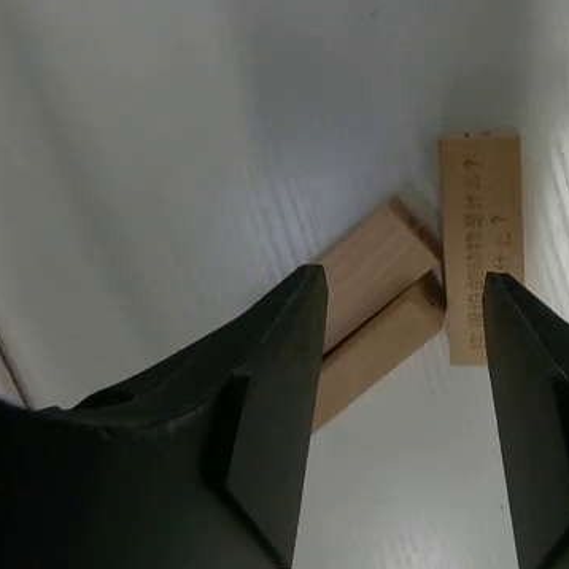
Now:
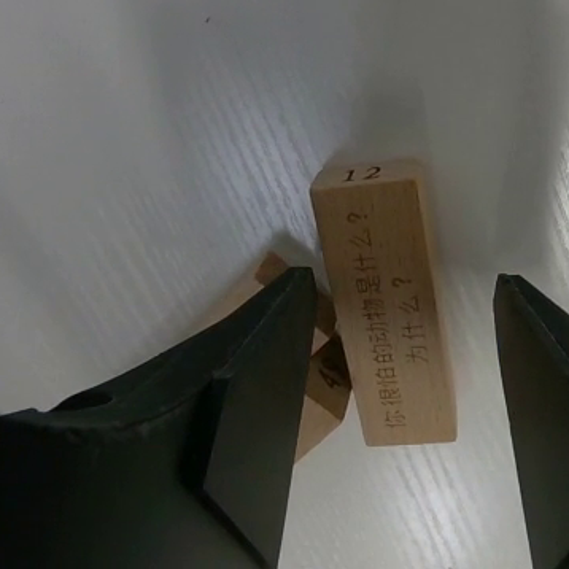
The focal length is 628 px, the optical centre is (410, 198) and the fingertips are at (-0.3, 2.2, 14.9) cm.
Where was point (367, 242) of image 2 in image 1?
[477, 185]
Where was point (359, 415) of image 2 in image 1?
[449, 336]
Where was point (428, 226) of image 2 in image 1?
[521, 180]
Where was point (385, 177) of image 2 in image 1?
[495, 134]
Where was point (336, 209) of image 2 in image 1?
[456, 156]
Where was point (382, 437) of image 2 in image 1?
[465, 357]
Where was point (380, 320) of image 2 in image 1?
[478, 251]
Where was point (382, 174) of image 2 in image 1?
[492, 133]
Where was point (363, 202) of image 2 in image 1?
[477, 152]
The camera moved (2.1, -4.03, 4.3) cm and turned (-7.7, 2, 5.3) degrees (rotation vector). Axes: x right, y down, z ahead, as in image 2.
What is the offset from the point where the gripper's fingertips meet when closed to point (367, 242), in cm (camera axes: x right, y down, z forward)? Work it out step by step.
In image 1: (477, 185)
Lens distortion: small
Without the rotation = (477, 185) rotated by (7.7, -2, -5.3) degrees = (450, 95)
Disparity in y = 95 - 242 = -147 px
Pixels from centre = 95 - 198 = -103 px
Depth = (focal length * move down - pixels from centre * move ahead) / disparity = (628 * (-4.03) - (-103) * 4.3) / (-147) = (-2530.84 - (-442.9)) / (-147) = -2087.94 / (-147) = 14.2 cm
Right of the camera = (x - centre x) * depth / focal length = (367 - 410) * 14.2 / 628 = -1.0 cm
Down from the camera = (y - centre y) * depth / focal length = (242 - 198) * 14.2 / 628 = 1.0 cm
From the fingertips = (right, down, depth) - fingertips = (-1.0, 1.0, 14.2) - (-0.3, 2.2, 14.9) = (-0.7, -1.2, -0.7) cm
Would the fingertips close on that exact spot? maybe
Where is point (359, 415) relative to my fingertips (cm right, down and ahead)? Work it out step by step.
In image 1: (449, 336)
Lens distortion: small
Without the rotation = (449, 336) rotated by (7.7, -2, -5.3) degrees = (435, 246)
Disparity in y = 246 - 415 = -169 px
Pixels from centre = 246 - 198 = 48 px
Depth = (focal length * move down - pixels from centre * move ahead) / disparity = (628 * (-4.03) - 48 * 4.3) / (-169) = (-2530.84 - 206.4) / (-169) = -2737.24 / (-169) = 16.2 cm
Right of the camera = (x - centre x) * depth / focal length = (359 - 410) * 16.2 / 628 = -1.3 cm
Down from the camera = (y - centre y) * depth / focal length = (415 - 198) * 16.2 / 628 = 5.6 cm
From the fingertips = (right, down, depth) - fingertips = (-1.3, 5.6, 16.2) - (-0.3, 2.2, 14.9) = (-1.0, 3.4, 1.3) cm
Would the fingertips close on that exact spot? no
